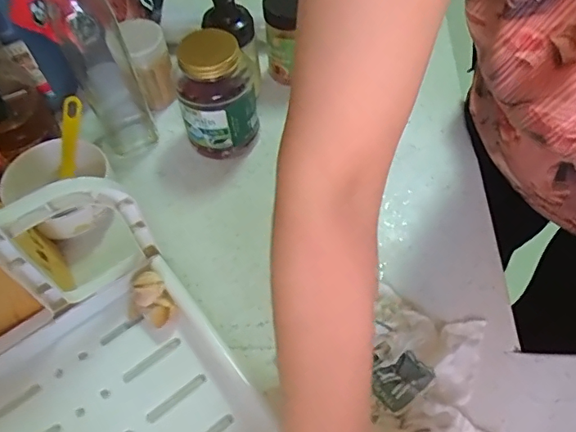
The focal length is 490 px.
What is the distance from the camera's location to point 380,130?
0.270 metres

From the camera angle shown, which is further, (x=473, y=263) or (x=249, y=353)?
(x=473, y=263)

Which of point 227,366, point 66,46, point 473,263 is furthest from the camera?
point 66,46

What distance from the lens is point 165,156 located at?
0.581m

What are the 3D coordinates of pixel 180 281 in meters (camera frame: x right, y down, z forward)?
(-0.106, 0.064, 0.489)

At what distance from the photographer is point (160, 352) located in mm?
449

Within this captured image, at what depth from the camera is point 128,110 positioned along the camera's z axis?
61.1 centimetres

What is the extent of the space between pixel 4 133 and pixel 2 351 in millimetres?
223

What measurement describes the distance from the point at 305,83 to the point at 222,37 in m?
0.281

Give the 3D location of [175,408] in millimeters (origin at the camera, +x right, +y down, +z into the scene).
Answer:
(-96, 164, 421)

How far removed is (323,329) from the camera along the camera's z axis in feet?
0.945

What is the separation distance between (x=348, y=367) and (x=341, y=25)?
191 millimetres

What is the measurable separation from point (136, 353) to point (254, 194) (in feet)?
0.666

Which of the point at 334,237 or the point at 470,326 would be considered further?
the point at 470,326

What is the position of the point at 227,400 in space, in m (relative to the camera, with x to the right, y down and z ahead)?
(-0.051, 0.158, 0.423)

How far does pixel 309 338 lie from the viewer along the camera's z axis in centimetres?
28.5

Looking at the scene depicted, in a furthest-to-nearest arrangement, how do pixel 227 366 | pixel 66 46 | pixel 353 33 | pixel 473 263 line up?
pixel 66 46 > pixel 473 263 > pixel 227 366 > pixel 353 33

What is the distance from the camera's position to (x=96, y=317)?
1.531 feet

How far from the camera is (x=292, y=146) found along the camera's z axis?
28.5cm

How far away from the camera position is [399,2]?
227mm

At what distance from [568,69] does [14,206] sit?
1.176 ft

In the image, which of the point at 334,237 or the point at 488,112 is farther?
the point at 488,112

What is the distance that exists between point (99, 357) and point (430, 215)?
0.360 meters
